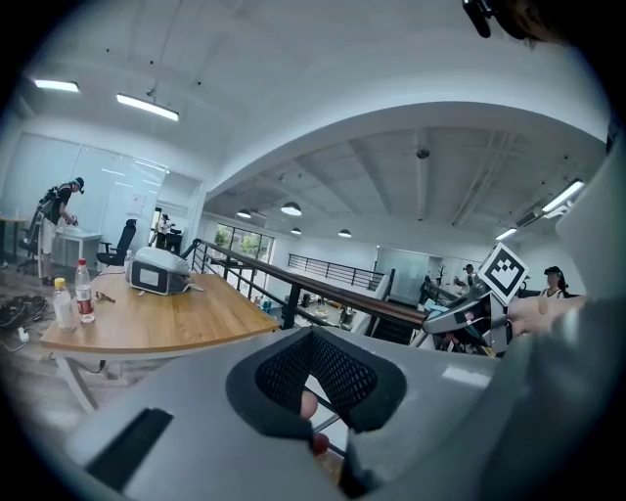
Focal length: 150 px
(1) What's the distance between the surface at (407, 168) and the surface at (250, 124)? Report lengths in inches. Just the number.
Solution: 135.9
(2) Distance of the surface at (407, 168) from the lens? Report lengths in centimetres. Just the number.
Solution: 284.1
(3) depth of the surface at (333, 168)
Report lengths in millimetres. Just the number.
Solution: 3610
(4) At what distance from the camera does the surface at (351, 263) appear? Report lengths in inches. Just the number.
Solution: 246.4
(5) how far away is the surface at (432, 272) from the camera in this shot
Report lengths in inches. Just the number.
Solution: 192.9
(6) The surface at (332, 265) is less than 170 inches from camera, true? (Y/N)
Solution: N
